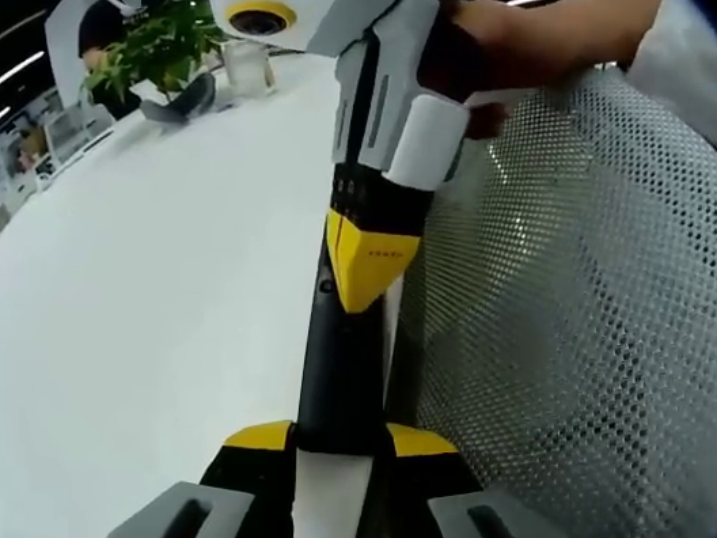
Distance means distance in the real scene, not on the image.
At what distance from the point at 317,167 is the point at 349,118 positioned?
0.169 metres

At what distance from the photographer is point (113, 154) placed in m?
0.424

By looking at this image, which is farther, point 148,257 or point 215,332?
point 148,257

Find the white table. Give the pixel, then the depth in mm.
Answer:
(125, 338), 149 mm

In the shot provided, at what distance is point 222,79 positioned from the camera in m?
0.678

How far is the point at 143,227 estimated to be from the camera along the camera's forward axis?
0.755 ft

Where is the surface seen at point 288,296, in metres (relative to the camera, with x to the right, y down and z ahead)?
(-0.043, 0.017, 0.173)

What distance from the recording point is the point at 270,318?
0.163 meters

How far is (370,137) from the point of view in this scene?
0.096 metres

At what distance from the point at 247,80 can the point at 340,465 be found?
0.652 m

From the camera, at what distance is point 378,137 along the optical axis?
9.1cm

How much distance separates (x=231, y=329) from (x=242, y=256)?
0.202 feet

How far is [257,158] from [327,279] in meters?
0.229

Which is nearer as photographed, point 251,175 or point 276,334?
point 276,334

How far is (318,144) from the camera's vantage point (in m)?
0.315

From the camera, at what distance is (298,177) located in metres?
0.267

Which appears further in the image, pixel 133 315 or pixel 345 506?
pixel 133 315

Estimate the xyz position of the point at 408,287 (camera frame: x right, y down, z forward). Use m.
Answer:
(0.032, 0.012, 0.183)
